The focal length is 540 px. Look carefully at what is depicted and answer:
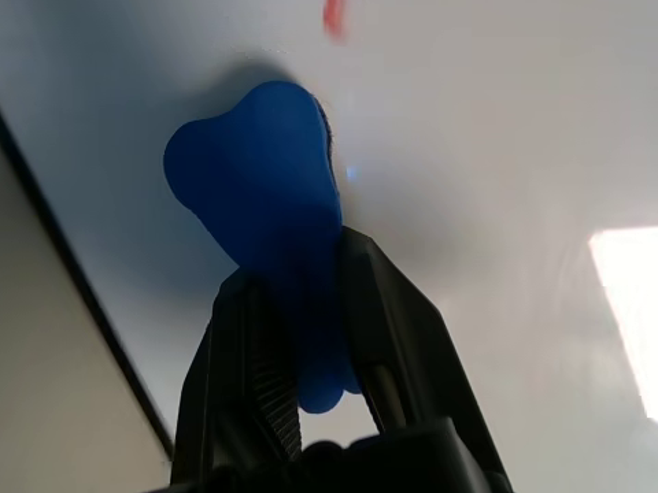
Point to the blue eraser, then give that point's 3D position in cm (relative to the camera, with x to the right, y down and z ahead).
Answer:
(261, 201), at (-1.5, -1.0, 12.1)

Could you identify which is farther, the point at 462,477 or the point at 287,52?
the point at 287,52

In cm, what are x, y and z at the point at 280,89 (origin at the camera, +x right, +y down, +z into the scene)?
(-1.1, -3.5, 11.8)

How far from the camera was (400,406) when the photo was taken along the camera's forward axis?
84 millimetres

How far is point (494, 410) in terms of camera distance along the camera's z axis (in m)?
0.182

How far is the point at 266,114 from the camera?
0.116 meters

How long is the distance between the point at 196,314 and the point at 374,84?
0.089 metres

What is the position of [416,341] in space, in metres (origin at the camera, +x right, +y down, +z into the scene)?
(0.015, 0.016, 0.093)

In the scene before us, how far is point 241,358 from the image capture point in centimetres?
10.0

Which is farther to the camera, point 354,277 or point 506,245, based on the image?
point 506,245

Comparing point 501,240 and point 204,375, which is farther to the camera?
point 501,240

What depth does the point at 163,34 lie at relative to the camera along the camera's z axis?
0.125 m

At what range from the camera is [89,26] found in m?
0.125

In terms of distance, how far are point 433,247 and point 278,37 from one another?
70 mm

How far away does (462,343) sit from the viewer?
0.168m

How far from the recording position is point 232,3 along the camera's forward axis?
0.121m

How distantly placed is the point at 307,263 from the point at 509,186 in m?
0.058
